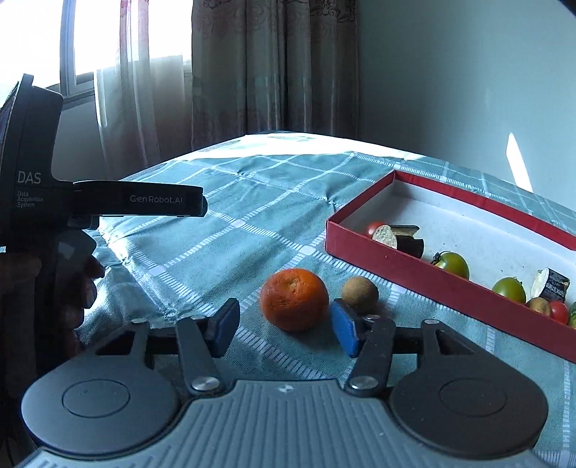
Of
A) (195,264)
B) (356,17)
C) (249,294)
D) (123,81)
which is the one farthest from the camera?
(356,17)

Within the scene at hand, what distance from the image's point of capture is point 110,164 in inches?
28.70

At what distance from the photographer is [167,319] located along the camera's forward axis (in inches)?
6.94

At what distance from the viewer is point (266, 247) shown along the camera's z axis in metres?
0.251

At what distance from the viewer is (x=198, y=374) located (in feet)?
0.197

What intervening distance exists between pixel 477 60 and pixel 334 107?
70.8cm

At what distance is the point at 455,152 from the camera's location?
91.6 centimetres

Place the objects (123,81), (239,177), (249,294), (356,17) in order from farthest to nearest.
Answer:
(356,17) → (123,81) → (239,177) → (249,294)

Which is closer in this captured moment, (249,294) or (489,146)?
(249,294)

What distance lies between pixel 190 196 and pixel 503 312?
0.764 ft

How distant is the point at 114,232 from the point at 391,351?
0.317m

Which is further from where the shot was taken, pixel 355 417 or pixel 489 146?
pixel 489 146

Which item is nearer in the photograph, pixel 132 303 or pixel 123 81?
pixel 132 303

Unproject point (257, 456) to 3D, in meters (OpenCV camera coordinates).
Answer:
(-0.005, 0.038, 0.036)

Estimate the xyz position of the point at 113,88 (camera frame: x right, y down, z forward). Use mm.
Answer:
(-545, -484, 628)

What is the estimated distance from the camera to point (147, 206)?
141mm

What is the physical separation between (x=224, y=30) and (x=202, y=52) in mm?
128

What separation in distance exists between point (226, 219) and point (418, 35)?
117.6cm

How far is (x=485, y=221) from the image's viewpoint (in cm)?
27.7

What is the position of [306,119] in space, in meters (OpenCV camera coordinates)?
(0.087, -0.489, 1.015)

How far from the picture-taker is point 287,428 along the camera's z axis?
0.142 feet

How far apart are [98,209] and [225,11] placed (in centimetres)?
97.7

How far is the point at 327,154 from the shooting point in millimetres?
510
